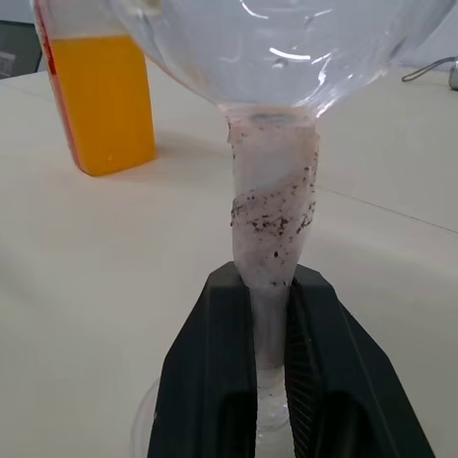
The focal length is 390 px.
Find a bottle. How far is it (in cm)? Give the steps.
Position in the image: (97, 64)
Endpoints: (53, 91), (145, 68)
Size in pixels = √((145 − 53)² + (91 − 68)²) = 95 px
Real size ≈ 6.2 cm
Depth = focal length × real size ÷ size in pixels = 390 × 6.2 ÷ 95 = 25.5 cm
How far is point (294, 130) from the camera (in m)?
0.066
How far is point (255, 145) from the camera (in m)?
0.067
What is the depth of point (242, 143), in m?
0.068
